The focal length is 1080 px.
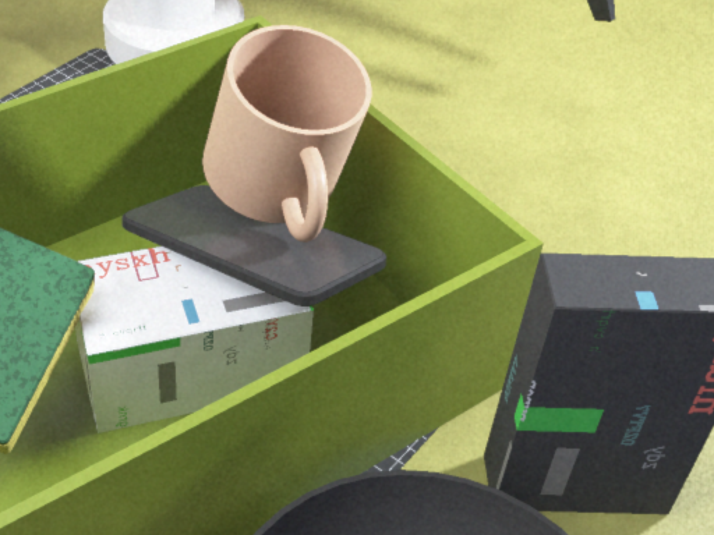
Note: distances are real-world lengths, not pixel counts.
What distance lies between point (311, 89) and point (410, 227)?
10.1 centimetres

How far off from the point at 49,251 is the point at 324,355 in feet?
0.541

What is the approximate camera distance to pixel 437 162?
0.610 metres

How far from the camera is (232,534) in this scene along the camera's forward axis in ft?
1.802

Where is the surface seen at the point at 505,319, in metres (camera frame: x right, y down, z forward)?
(0.080, 0.028, 0.597)

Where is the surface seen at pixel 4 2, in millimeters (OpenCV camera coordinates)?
(-305, -231, 915)

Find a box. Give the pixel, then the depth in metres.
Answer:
(177,336), 0.566 metres

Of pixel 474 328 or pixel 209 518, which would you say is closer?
pixel 209 518

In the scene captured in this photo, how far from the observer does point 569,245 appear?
2.467 feet

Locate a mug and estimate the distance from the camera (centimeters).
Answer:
(272, 152), 56.6 centimeters

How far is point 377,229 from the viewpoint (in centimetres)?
68.2

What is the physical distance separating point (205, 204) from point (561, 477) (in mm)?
252

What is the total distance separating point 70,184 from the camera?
68.0cm

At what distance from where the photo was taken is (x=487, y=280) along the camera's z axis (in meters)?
0.556

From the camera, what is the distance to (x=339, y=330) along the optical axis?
2.201 ft

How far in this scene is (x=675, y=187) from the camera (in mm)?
807

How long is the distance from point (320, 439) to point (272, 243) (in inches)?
4.47
